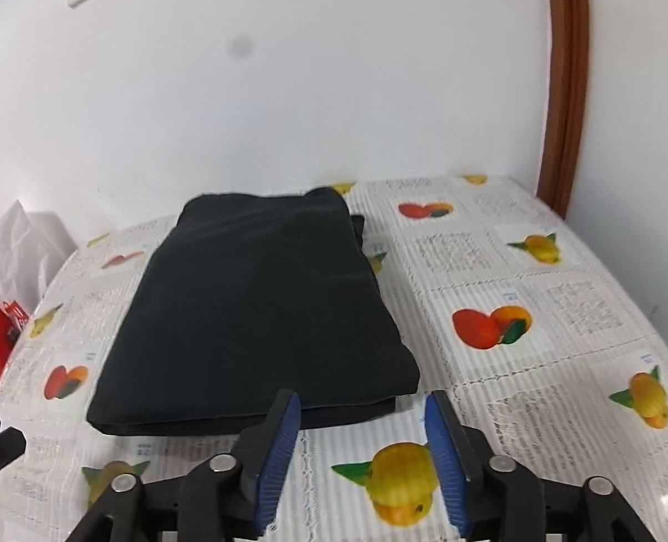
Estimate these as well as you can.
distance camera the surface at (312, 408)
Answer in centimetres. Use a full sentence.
The surface at (312, 408) has a depth from the camera of 23.7 centimetres.

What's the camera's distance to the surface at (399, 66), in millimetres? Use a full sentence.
The surface at (399, 66) appears at a camera distance of 497 millimetres.

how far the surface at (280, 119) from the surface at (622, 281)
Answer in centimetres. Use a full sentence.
As the crow flies, the surface at (280, 119) to the surface at (622, 281) is 66.0 centimetres.

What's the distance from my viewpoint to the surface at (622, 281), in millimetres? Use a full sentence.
The surface at (622, 281) appears at a camera distance of 446 millimetres.

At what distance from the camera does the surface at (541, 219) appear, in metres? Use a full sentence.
The surface at (541, 219) sits 0.455 metres from the camera.

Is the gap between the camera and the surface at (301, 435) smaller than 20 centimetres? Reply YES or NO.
NO

